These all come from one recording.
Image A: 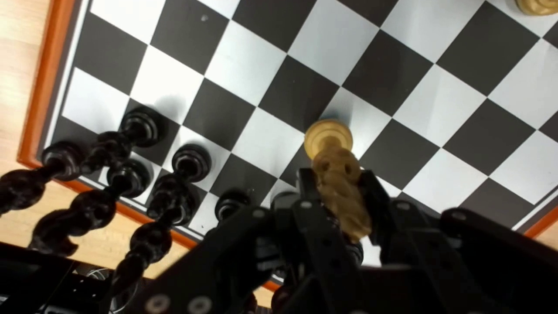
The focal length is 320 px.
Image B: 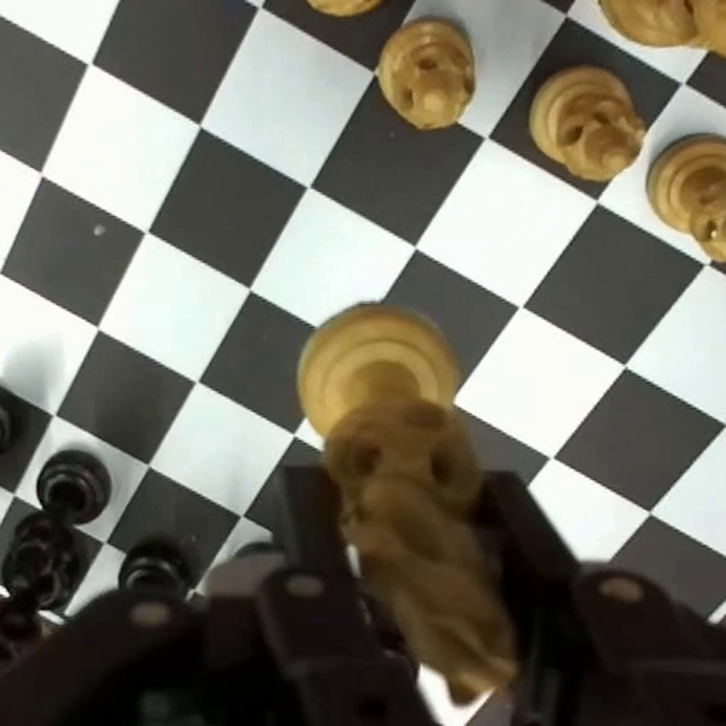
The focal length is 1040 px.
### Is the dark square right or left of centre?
Left.

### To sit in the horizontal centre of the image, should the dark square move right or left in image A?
Left.

